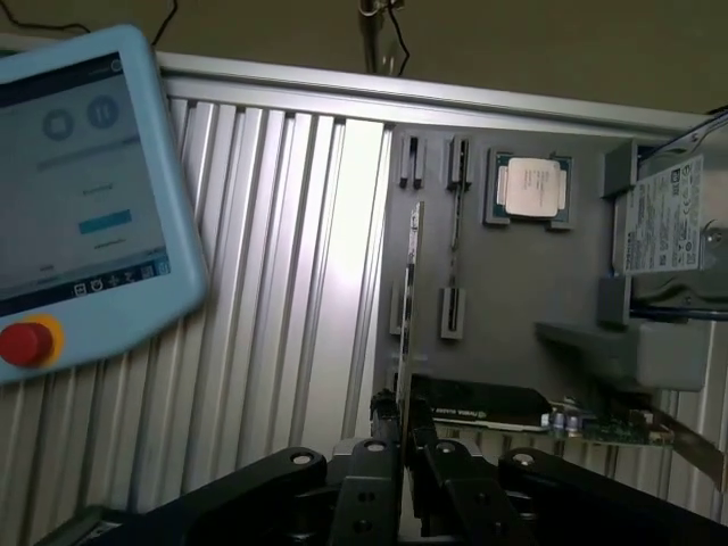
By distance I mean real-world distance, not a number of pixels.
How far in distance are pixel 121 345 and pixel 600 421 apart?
1.042 ft

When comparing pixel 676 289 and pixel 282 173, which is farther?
pixel 282 173

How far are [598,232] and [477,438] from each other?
17.8 centimetres

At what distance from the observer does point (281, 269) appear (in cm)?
34.7

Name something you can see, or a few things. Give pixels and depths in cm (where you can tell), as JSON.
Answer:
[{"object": "expansion card", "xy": [488, 405], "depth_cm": 26.0}, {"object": "ram", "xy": [413, 286]}, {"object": "silver CPU chip", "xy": [534, 187], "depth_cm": 31.9}, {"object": "teach pendant", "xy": [81, 193], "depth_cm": 31.7}]

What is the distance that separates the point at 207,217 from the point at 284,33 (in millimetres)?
1092

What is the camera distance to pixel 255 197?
351 mm

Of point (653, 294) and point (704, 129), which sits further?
point (653, 294)

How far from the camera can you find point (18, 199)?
0.322 meters

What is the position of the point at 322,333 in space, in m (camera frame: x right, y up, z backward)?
(-0.031, -0.043, -0.344)

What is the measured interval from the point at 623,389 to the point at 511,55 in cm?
117.4

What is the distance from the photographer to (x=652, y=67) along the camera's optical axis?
1205 millimetres

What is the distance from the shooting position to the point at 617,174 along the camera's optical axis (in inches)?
12.27

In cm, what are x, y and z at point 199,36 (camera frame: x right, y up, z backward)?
(-45.6, 67.3, -123.6)

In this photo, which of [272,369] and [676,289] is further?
[272,369]

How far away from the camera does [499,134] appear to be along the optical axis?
1.098 ft

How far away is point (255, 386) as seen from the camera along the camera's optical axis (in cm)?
34.3

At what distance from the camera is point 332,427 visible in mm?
341
